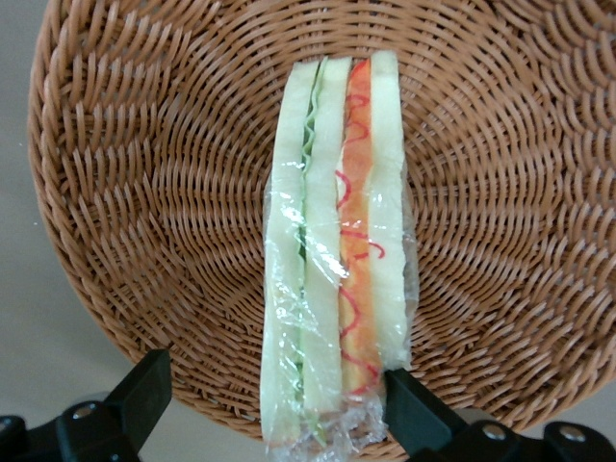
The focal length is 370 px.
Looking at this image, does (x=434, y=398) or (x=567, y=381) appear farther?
(x=567, y=381)

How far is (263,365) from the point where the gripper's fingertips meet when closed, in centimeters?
3.7

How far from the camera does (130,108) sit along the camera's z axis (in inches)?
7.28

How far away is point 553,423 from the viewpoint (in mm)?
97

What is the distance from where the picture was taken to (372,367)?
0.413 feet

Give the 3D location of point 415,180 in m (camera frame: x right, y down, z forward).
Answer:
(0.055, -0.029, 0.194)

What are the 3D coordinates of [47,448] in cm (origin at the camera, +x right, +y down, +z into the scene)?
(-6.9, 5.5, 9.7)

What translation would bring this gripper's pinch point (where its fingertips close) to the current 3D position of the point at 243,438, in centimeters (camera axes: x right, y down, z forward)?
(-4.4, 11.6, 14.5)

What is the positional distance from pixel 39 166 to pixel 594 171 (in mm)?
256

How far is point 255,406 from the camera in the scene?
22.7 cm

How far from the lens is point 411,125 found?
18.3cm

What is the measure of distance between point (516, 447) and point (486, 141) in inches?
5.37

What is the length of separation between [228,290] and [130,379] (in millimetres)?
109

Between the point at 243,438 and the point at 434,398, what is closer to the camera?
the point at 434,398

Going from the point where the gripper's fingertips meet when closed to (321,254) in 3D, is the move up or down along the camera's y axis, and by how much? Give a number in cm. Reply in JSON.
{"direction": "up", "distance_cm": 4.6}

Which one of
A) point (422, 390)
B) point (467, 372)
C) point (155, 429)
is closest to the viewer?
point (422, 390)

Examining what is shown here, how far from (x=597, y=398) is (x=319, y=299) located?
0.241m

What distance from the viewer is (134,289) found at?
21.3cm

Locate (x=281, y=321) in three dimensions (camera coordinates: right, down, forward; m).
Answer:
(-0.010, 0.029, 0.125)

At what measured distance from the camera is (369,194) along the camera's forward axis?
130mm

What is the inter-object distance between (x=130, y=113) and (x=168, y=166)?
33mm

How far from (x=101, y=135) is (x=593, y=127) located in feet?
0.752

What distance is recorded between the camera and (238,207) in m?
0.209

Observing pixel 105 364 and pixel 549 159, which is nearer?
pixel 549 159

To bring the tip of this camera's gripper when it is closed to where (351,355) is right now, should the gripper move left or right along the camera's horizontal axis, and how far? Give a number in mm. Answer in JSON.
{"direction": "right", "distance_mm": 26}

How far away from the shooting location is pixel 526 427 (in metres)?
0.094

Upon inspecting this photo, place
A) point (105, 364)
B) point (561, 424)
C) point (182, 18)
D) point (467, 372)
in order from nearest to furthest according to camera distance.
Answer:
point (561, 424), point (182, 18), point (467, 372), point (105, 364)
